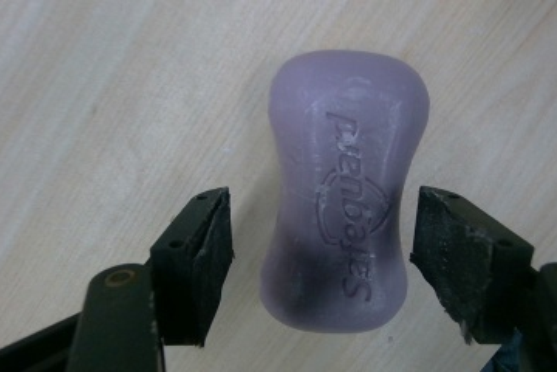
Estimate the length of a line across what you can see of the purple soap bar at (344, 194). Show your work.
Physical size ≈ 8.7 cm
Opposite edges: (338, 330), (351, 51)
Size in pixels = √((351 - 338)² + (330 - 51)²) = 279 px
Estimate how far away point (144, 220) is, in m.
0.130
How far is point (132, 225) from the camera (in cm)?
13.0
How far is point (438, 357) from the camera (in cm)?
14.4
